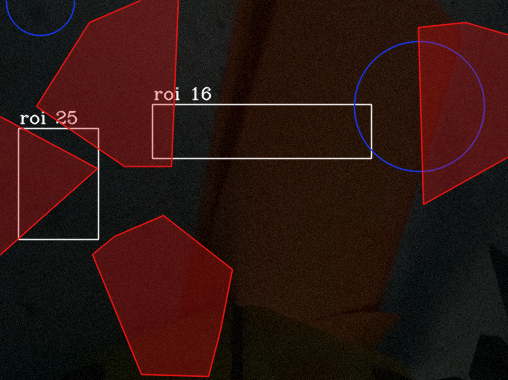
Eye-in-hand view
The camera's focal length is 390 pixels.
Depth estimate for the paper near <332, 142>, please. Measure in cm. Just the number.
10.5

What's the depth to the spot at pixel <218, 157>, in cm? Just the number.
7.9

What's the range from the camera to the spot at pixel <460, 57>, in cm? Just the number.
15.2

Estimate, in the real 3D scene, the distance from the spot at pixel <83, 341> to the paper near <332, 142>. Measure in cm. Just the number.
7.5

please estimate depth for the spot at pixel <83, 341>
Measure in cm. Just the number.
6.8

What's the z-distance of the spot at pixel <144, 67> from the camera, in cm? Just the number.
6.3

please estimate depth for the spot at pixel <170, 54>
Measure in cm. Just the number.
6.5

